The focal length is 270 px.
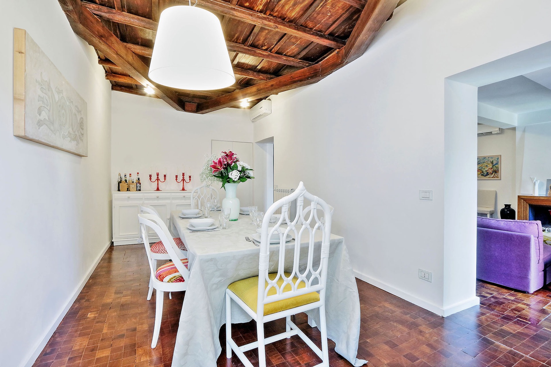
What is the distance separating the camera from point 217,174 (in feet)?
8.32

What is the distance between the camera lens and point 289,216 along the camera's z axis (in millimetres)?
4496

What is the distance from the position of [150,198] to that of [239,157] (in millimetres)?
2169

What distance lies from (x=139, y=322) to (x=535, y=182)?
647cm

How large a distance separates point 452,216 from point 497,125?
3.83 m

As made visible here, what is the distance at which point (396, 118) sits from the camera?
8.75 feet

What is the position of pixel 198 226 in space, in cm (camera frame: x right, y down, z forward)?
(-62, 35, 217)

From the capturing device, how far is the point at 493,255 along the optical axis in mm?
2895

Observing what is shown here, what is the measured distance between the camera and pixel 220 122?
5.95 meters

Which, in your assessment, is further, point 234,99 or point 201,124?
point 201,124

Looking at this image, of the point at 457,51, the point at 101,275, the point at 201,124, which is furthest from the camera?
the point at 201,124

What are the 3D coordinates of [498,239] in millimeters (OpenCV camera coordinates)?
(2347, 590, 2850)

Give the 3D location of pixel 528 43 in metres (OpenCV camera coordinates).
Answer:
(1.65, -0.91, 1.76)

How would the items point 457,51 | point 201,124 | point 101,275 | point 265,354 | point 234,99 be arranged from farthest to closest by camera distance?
point 201,124, point 234,99, point 101,275, point 457,51, point 265,354

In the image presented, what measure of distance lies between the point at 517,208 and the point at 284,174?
4.34 m

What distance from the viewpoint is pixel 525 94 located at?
4.02m

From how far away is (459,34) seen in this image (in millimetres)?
2145

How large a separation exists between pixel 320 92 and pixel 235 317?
3.09 m

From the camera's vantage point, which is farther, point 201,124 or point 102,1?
point 201,124

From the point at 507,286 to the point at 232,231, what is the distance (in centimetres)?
296

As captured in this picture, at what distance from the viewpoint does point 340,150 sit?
3.42 m

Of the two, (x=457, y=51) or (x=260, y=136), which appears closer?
(x=457, y=51)

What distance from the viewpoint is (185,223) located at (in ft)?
8.25
